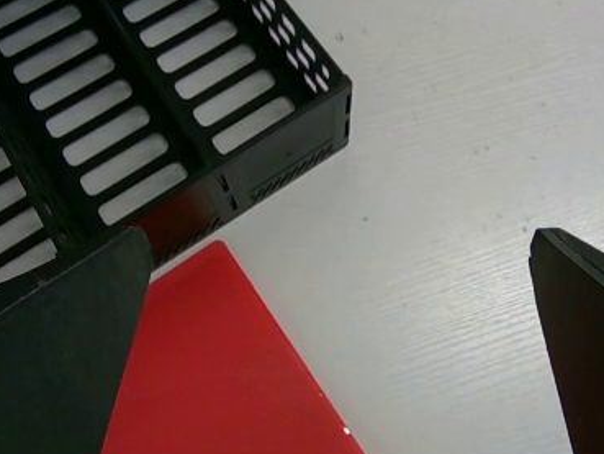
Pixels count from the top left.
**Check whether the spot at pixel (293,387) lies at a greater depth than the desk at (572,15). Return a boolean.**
False

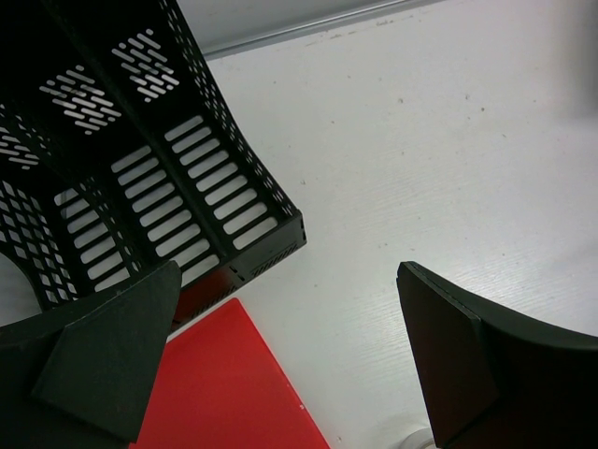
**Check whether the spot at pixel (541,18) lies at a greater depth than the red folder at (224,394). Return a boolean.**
True

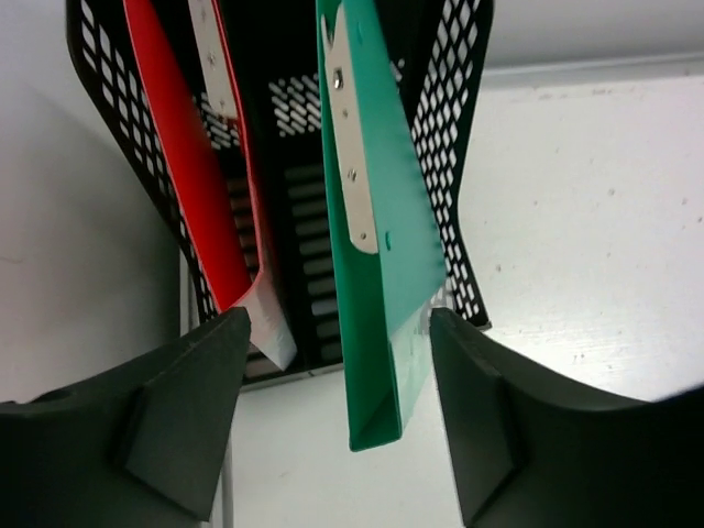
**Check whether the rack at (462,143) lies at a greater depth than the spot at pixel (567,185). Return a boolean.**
False

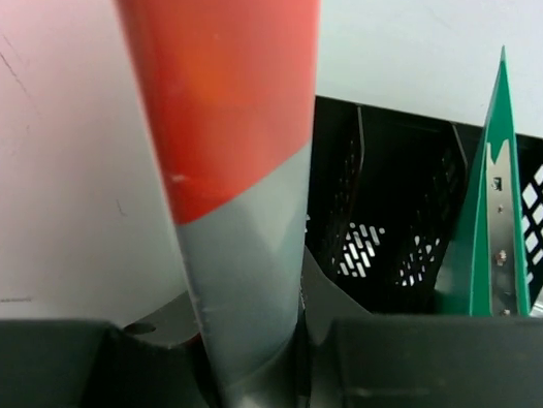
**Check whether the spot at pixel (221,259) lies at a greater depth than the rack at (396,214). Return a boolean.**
False

